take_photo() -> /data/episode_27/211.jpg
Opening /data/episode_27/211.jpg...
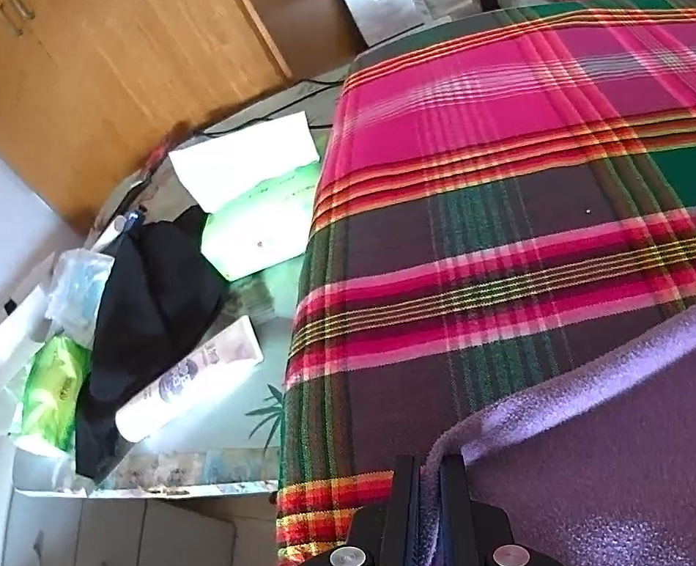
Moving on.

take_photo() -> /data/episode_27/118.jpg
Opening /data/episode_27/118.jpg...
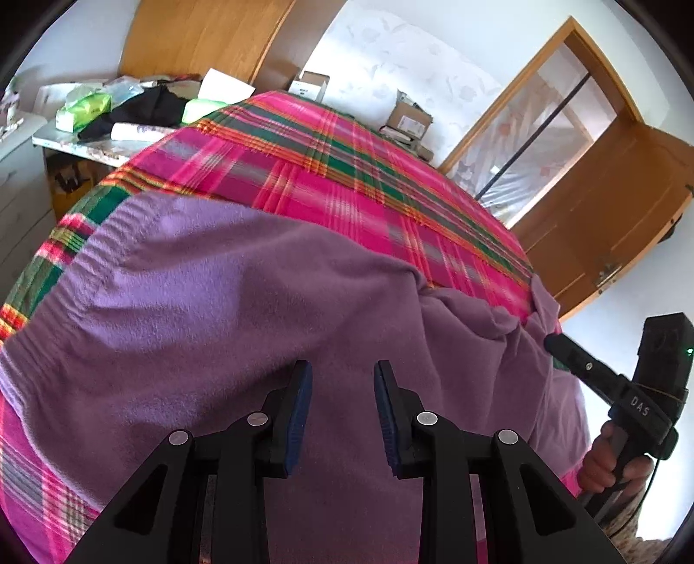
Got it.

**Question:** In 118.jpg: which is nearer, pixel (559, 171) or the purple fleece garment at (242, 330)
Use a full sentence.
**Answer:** From the camera's viewpoint, the closer of pixel (559, 171) and the purple fleece garment at (242, 330) is the purple fleece garment at (242, 330).

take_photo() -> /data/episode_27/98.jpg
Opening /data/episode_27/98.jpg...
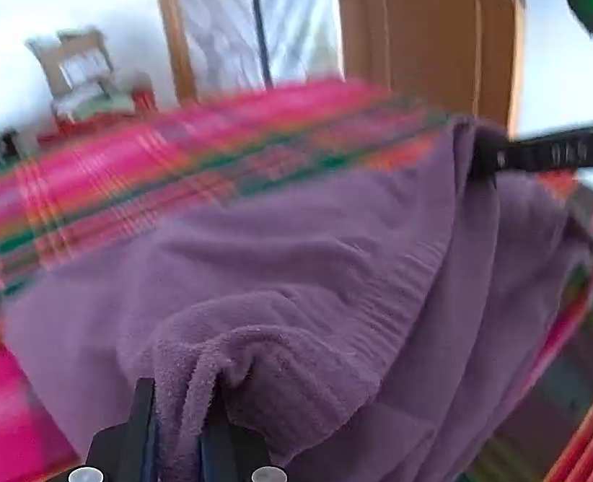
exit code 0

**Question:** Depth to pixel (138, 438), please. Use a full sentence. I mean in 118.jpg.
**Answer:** Pixel (138, 438) lies at roughly 66mm from the camera.

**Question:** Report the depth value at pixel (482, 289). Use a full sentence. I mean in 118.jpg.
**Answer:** The distance between the lens and pixel (482, 289) is 318mm.

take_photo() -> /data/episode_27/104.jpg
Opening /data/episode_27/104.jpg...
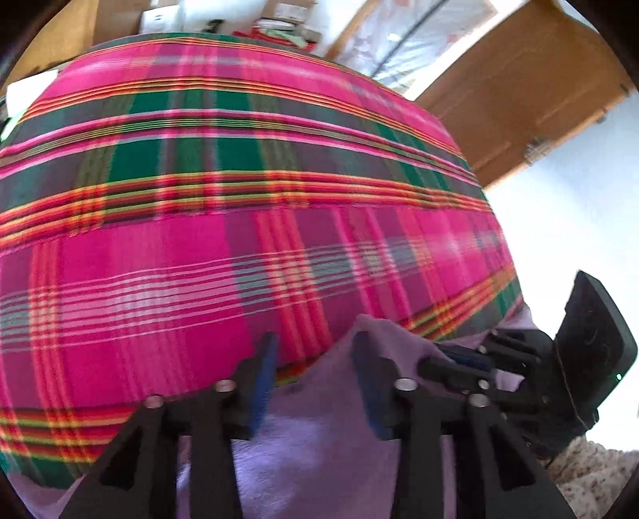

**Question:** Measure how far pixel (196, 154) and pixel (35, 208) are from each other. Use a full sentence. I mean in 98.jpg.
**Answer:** Pixel (196, 154) and pixel (35, 208) are 171mm apart.

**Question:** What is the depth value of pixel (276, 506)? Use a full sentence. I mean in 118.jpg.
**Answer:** From the look of it, pixel (276, 506) is 90mm from the camera.

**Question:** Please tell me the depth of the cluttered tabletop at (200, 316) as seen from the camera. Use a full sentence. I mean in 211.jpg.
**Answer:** The camera sees the cluttered tabletop at (200, 316) at a depth of 419mm.

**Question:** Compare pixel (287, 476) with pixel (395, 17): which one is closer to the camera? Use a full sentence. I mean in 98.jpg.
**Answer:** Measured from the camera, the closer of pixel (287, 476) and pixel (395, 17) is pixel (287, 476).

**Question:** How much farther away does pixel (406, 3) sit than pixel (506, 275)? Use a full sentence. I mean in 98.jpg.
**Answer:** The depth gap between pixel (506, 275) and the farther pixel (406, 3) is 1126mm.

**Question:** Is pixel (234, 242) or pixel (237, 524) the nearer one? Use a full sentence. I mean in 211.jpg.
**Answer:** Checking pixel (234, 242) against pixel (237, 524), the one with less depth is pixel (234, 242).

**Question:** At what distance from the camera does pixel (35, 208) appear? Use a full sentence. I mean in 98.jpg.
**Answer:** Relative to the camera, pixel (35, 208) sits at a depth of 367mm.

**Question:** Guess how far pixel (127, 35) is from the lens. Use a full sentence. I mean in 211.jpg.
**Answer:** The camera sees pixel (127, 35) at a depth of 676mm.

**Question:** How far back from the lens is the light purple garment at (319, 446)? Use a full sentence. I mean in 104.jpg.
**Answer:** In camera coordinates, the light purple garment at (319, 446) has a depth of 96mm.

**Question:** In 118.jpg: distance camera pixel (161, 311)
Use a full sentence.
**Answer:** Seen from the camera, pixel (161, 311) lies at a depth of 88mm.

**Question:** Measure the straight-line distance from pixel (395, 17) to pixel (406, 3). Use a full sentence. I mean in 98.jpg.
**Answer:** Going straight from pixel (395, 17) to pixel (406, 3) covers 99mm.

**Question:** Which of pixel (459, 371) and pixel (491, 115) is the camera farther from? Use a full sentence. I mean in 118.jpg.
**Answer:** Checking pixel (459, 371) against pixel (491, 115), the farther from the camera turns out to be pixel (491, 115).

